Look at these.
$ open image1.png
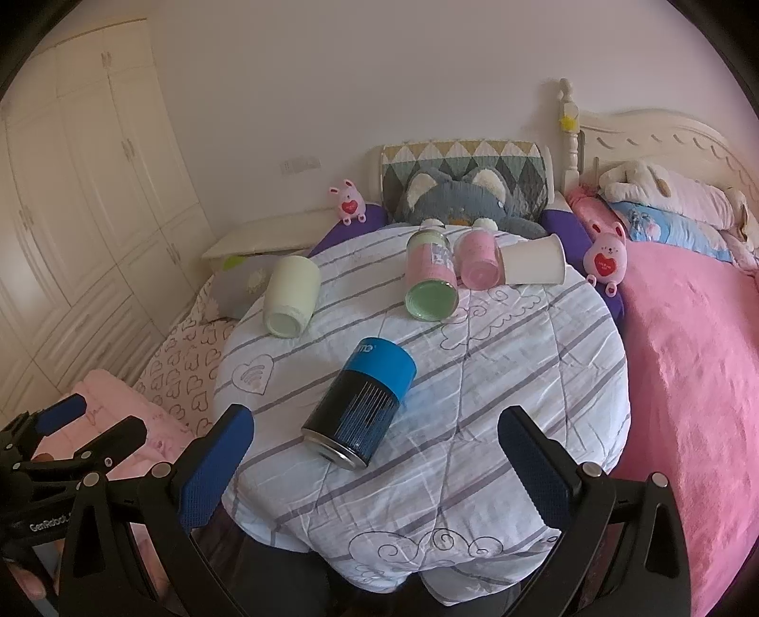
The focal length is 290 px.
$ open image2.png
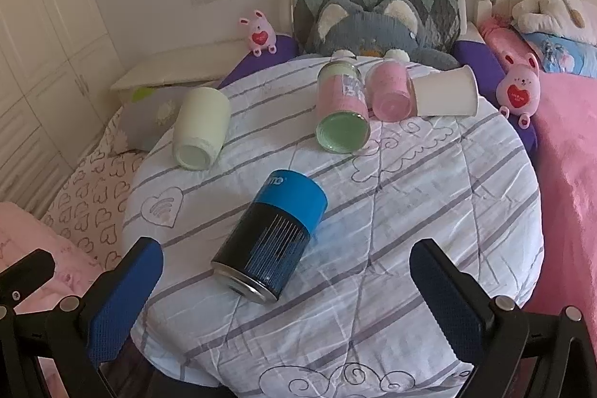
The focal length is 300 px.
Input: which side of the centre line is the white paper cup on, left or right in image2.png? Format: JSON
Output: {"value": "right"}
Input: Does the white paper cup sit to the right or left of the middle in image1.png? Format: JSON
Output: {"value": "right"}
